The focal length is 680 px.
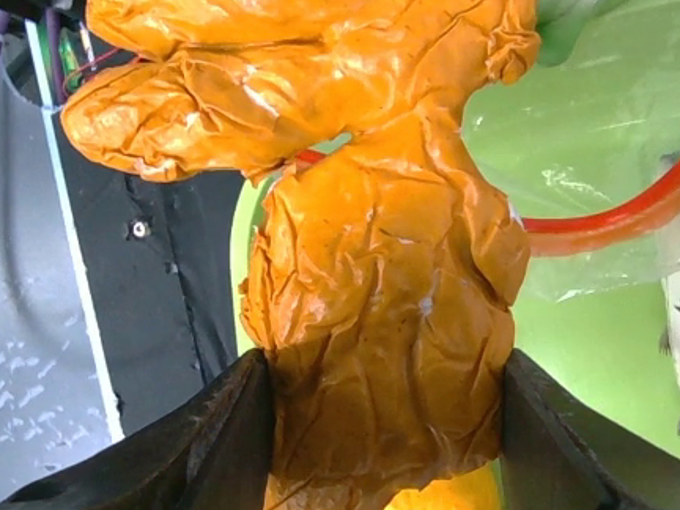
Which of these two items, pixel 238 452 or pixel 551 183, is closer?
pixel 238 452

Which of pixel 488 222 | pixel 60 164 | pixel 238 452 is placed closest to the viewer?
pixel 238 452

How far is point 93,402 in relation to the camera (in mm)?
391

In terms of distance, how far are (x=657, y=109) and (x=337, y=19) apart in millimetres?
197

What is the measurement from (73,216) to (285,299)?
302 mm

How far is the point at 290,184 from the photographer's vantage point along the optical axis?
135mm

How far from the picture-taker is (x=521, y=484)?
106mm

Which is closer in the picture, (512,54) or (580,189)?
(512,54)

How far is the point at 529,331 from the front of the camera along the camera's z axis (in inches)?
11.86

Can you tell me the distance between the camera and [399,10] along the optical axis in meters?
0.127

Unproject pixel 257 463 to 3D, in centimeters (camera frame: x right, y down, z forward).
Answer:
(-1.4, 3.5, 11.5)

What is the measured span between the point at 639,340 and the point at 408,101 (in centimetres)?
20.5

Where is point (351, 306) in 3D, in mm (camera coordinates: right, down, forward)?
(2, 10, 127)

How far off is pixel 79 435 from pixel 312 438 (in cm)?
30.7

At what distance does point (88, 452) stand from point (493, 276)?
333mm

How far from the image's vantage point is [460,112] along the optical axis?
13.2 centimetres

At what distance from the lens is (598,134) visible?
288mm

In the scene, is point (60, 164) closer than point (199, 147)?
No

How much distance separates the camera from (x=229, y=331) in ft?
1.176

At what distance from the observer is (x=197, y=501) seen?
0.081 m

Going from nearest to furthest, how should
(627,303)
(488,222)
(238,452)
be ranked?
(238,452), (488,222), (627,303)

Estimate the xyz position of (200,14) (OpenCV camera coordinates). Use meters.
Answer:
(-0.026, -0.045, 0.133)

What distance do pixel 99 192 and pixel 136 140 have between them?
0.271 metres
